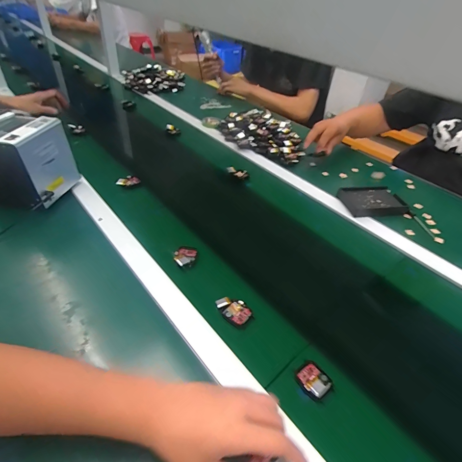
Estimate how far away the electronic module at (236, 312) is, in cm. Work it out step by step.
Edges: (220, 298), (246, 324)
Actual size ≈ 5.7 cm
Size in the image = √((246 - 220)² + (324 - 298)²) = 37 px
Focal length ≈ 300 px
Depth = focal length × actual size / size in the image = 300 × 5.7 / 37 = 46.2 cm
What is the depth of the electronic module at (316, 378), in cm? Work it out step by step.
Edges: (299, 366), (326, 394)
Actual size ≈ 5.0 cm
Size in the image = √((326 - 299)² + (394 - 366)²) = 39 px
Depth = focal length × actual size / size in the image = 300 × 5.0 / 39 = 38.5 cm
